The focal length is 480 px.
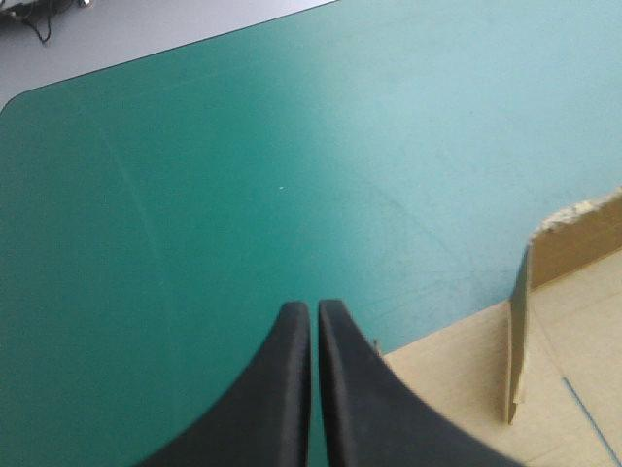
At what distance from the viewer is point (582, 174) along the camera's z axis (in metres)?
0.377

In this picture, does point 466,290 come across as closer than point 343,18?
Yes

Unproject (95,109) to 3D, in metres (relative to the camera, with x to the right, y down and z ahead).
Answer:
(-0.223, -0.106, 0.510)

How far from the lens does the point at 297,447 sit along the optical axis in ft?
0.227

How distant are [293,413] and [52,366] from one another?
0.399 meters

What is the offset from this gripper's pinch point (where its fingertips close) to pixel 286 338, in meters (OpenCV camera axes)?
(-0.006, -0.006, -0.024)

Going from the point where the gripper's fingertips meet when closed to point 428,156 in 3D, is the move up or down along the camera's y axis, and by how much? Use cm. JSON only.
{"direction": "up", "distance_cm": 7.7}

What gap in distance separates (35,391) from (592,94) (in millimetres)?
514

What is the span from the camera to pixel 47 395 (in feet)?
1.262

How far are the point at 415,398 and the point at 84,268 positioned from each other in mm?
421

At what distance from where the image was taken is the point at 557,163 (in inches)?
15.14

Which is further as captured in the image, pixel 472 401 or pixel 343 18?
pixel 343 18

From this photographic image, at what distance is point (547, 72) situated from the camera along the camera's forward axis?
0.422 meters

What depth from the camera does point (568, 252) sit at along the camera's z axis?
317 millimetres

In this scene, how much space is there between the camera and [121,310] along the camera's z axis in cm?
40.9

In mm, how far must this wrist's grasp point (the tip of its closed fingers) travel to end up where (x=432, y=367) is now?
252

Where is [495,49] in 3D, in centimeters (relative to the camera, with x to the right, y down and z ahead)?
(17.2, -14.7, 44.3)

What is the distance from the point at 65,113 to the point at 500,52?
441mm

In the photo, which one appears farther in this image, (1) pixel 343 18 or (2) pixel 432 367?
(1) pixel 343 18

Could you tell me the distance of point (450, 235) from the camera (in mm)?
379

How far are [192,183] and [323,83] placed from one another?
0.157 meters

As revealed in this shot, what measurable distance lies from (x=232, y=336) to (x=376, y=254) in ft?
0.428

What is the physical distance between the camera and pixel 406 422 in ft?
0.222

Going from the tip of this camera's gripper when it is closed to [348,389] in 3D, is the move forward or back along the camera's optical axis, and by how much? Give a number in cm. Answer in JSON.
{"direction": "back", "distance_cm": 4.2}

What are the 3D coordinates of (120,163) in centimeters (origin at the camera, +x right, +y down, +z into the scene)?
(-18.4, -4.5, 47.5)
